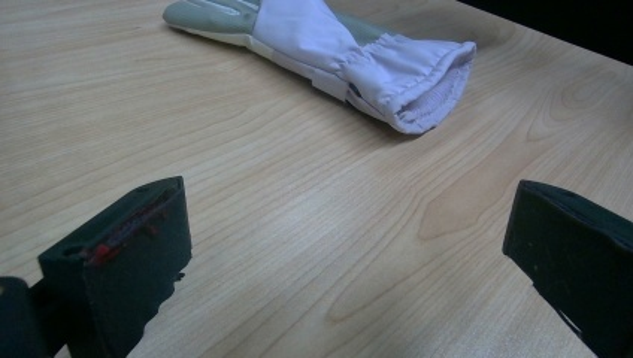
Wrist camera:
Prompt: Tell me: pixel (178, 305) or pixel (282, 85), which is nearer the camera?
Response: Pixel (178, 305) is closer.

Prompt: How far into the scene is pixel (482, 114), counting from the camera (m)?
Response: Pixel (482, 114) sits about 0.237 m away.

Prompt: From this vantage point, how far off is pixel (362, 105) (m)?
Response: 0.205 m from the camera.

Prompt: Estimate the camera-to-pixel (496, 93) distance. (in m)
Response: Looks like 0.262 m.

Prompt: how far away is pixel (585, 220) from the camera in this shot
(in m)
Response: Roughly 0.065 m.

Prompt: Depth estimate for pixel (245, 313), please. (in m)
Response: It's about 0.118 m away.

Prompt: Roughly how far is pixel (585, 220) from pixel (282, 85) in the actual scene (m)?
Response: Around 0.202 m, point to point.

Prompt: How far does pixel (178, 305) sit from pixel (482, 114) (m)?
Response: Around 0.229 m.

